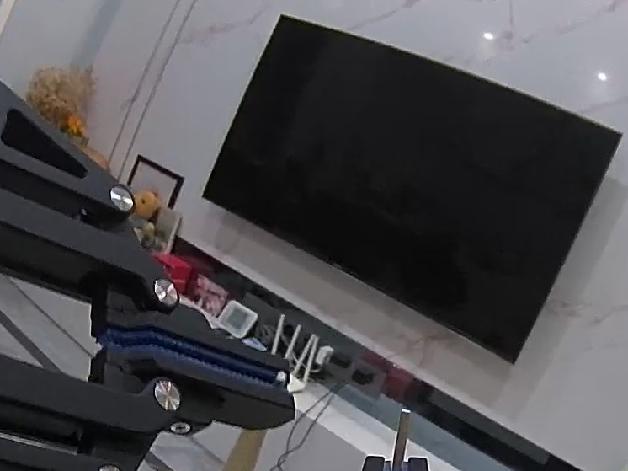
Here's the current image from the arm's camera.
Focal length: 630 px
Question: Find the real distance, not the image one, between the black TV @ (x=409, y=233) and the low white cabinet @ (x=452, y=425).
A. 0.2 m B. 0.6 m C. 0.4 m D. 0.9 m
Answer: B

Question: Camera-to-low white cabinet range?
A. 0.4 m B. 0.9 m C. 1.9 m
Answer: C

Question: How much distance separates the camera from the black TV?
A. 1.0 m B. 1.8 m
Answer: B

